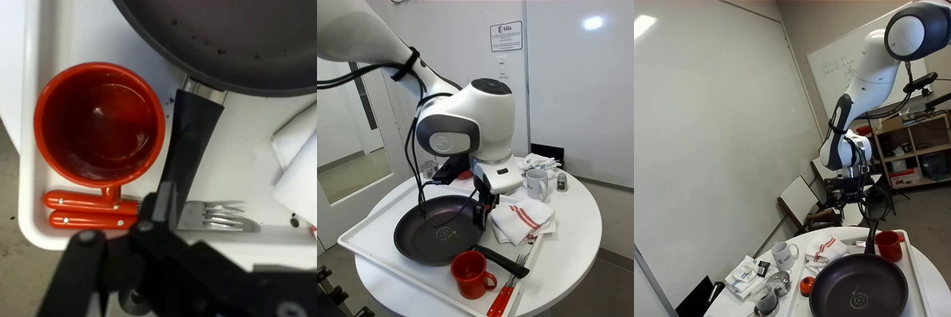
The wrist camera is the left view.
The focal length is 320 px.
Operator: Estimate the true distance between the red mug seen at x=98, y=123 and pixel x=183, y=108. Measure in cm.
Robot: 9.8 cm
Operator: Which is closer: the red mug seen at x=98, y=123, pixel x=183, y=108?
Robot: Pixel x=183, y=108
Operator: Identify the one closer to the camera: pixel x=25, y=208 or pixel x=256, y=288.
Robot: Pixel x=256, y=288
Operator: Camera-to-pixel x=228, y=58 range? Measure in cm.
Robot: 30.4 cm
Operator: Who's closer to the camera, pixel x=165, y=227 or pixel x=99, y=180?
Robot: Pixel x=165, y=227
